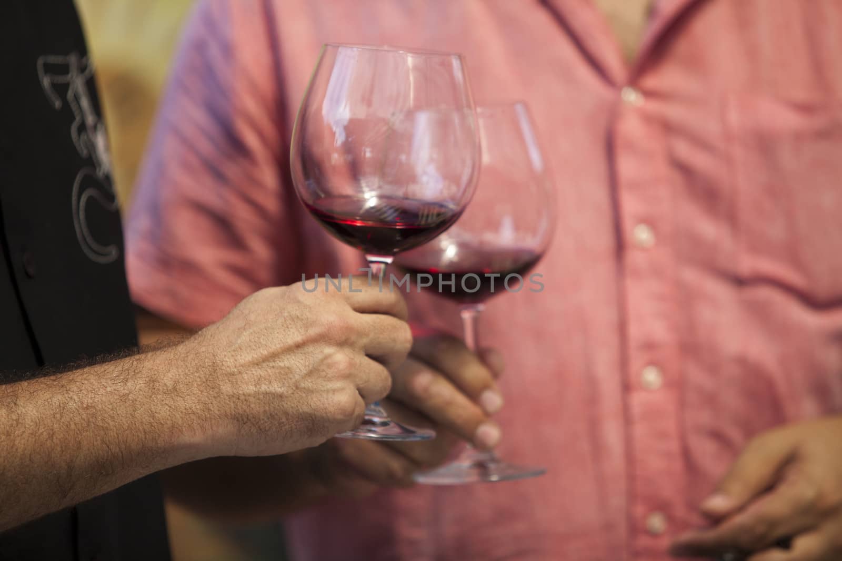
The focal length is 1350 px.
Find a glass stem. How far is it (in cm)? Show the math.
Position in the image: (473, 347)
Endpoints: (471, 304), (475, 462)
Span in the image = √((475 − 471)² + (462 − 304)²) = 158 px
True span ≈ 9.4 cm
Depth = focal length × true span ÷ span in the image = 1350 × 9.4 ÷ 158 = 80.3 cm
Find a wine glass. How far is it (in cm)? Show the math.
Position in the image: (385, 158)
Endpoints: (385, 47), (385, 437)
Span in the image = 437 − 47 = 390 px
True span ≈ 19.3 cm
Depth = focal length × true span ÷ span in the image = 1350 × 19.3 ÷ 390 = 66.8 cm
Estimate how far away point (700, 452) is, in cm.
95.8
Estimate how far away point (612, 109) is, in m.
0.954
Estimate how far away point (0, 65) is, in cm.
73.9
